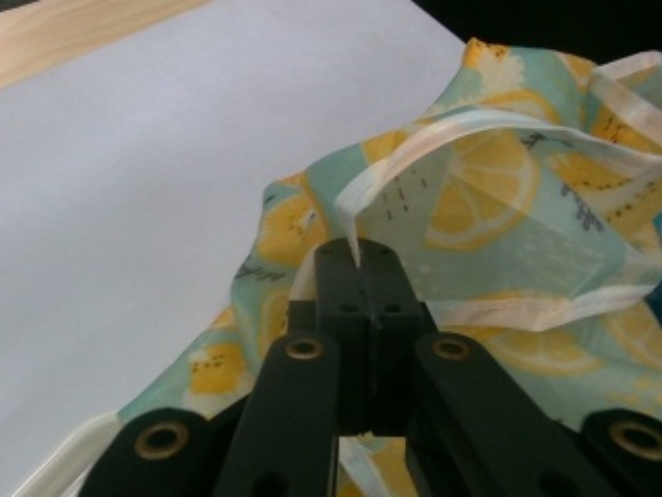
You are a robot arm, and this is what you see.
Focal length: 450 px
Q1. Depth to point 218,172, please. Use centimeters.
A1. 26.6 centimeters

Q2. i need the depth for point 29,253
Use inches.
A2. 8.0 inches

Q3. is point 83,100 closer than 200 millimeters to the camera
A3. No

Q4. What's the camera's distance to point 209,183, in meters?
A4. 0.260 meters

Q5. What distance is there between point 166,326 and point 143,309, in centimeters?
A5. 1.4 centimeters

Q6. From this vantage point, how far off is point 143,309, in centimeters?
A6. 21.4 centimeters

